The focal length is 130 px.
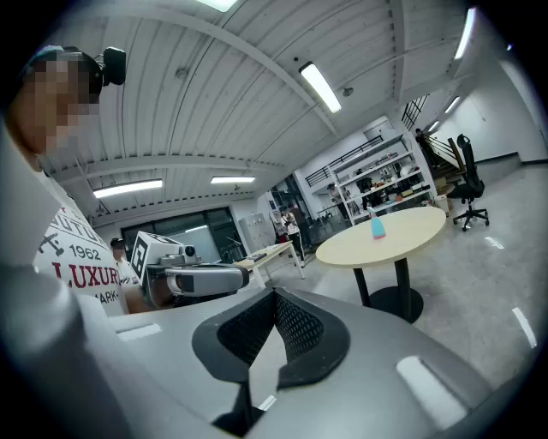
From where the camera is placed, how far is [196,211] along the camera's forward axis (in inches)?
149.09

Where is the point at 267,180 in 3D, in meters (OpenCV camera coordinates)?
(-0.256, -1.549, 4.571)

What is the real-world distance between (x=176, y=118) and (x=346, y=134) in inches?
144.34

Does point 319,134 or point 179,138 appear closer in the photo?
point 179,138

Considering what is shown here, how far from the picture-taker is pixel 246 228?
4228 millimetres

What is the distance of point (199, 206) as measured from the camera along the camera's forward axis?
364.6 cm

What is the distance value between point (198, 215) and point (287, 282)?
3.413 metres

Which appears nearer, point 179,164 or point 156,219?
point 179,164

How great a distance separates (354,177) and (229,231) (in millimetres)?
4132

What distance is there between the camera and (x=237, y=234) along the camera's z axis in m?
4.534

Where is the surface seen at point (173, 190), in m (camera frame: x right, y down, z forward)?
(-2.455, -0.784, 2.626)

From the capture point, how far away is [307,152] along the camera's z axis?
3449 millimetres

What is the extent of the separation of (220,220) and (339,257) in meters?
4.310

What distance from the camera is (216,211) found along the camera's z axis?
4.339 meters

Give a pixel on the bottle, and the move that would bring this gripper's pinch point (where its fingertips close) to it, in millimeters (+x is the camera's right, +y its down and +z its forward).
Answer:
[378,226], offset (636, -31, 558)

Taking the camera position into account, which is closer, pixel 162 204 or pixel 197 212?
pixel 162 204

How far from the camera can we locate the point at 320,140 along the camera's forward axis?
10.293ft

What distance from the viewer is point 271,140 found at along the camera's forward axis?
2.509 metres
